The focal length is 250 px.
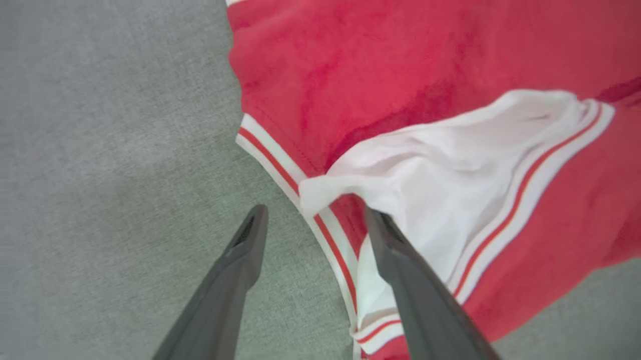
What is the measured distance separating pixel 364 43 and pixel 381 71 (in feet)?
0.066

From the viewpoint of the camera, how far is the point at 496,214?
131 millimetres

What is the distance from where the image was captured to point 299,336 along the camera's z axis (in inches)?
5.92

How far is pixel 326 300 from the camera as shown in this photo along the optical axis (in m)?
0.148

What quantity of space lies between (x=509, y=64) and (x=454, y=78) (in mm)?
33

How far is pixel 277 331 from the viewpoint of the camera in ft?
0.495

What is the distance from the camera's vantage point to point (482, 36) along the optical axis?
140 mm

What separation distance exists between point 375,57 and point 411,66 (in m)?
0.022

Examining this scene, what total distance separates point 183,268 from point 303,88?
0.135 metres

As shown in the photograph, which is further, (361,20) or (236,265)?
(361,20)

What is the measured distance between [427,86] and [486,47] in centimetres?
4.1

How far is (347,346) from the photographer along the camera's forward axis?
5.83 inches

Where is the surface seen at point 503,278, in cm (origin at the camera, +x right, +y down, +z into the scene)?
(10.8, 6.2, 13.9)

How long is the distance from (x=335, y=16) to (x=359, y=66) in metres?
0.033

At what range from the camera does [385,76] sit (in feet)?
0.481

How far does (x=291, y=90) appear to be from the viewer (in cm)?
14.3

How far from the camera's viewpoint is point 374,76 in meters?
0.147

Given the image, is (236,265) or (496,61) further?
(496,61)

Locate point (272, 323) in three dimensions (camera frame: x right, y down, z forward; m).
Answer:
(-0.029, 0.094, 0.151)

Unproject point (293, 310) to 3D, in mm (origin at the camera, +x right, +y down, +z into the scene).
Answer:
(-15, 86, 150)

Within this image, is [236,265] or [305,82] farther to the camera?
[305,82]
